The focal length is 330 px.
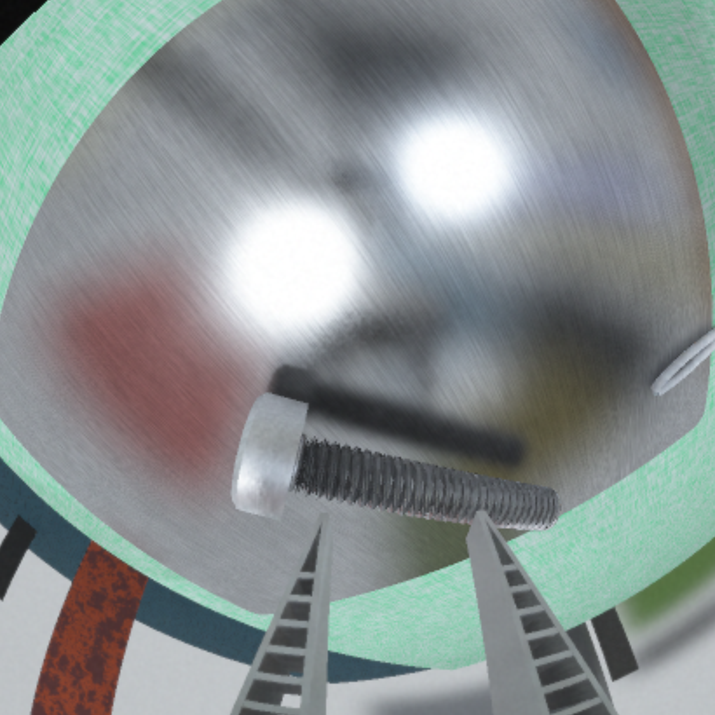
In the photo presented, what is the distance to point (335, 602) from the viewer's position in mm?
186

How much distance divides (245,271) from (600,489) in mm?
199

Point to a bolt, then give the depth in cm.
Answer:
(370, 476), 9.2 cm

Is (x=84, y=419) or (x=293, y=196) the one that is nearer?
(x=293, y=196)

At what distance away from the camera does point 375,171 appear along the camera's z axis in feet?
0.258

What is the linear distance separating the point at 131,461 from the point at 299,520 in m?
0.088

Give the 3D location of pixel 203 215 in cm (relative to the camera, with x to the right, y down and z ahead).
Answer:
(-4.5, -4.3, 8.3)

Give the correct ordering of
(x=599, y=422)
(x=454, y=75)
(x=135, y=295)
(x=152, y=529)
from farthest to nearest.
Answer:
(x=152, y=529) → (x=599, y=422) → (x=135, y=295) → (x=454, y=75)

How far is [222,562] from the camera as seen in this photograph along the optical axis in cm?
16.3

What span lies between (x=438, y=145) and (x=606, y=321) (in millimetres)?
83

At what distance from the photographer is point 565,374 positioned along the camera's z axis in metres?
0.104

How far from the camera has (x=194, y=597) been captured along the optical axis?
197mm

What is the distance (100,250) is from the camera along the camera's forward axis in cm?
8.5

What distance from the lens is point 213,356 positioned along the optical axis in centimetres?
10.3

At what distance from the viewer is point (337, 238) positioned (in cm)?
8.7

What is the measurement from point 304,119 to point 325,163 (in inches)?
0.58

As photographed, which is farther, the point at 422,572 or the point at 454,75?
the point at 422,572

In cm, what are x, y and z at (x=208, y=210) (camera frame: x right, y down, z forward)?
(-4.4, -4.4, 8.2)
